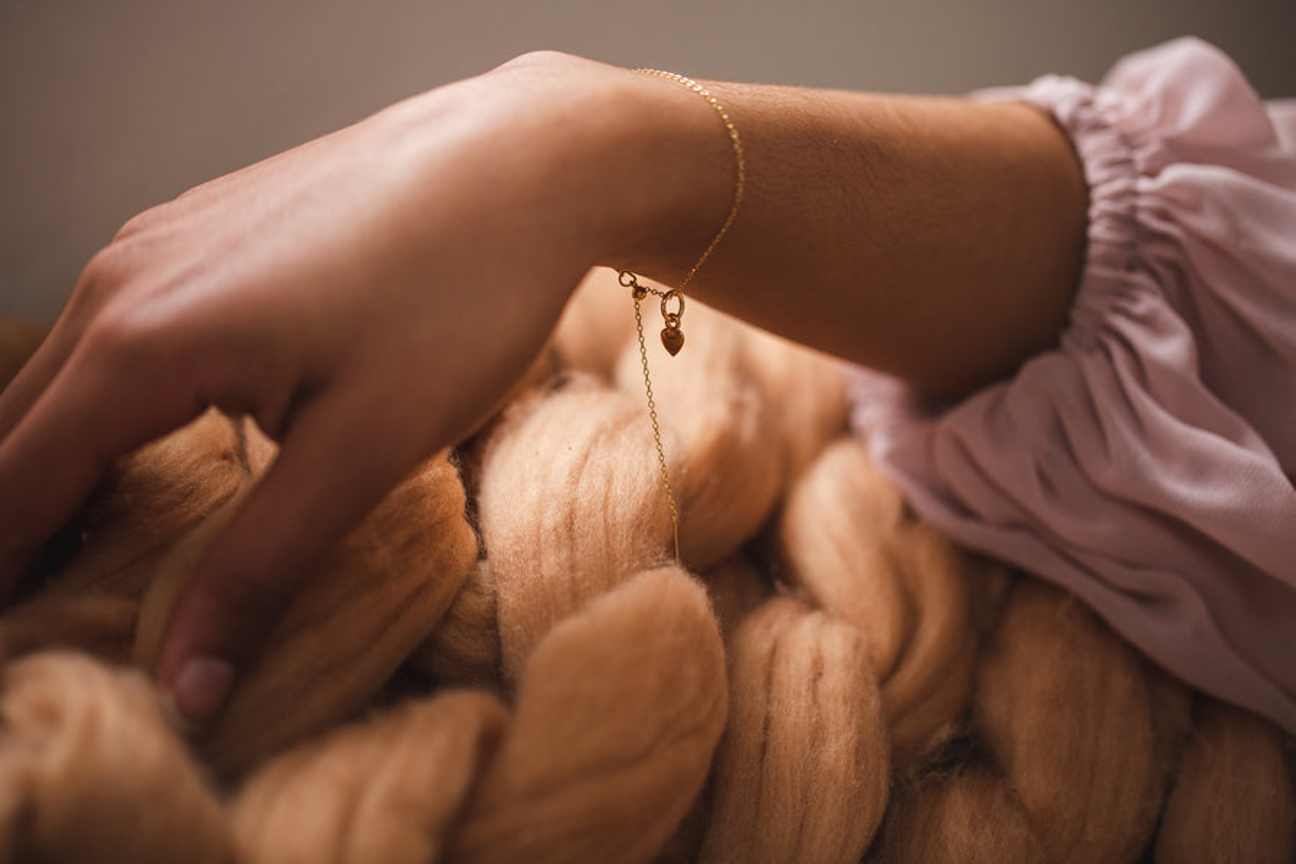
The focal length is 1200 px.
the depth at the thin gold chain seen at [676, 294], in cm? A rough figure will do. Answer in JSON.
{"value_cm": 32}

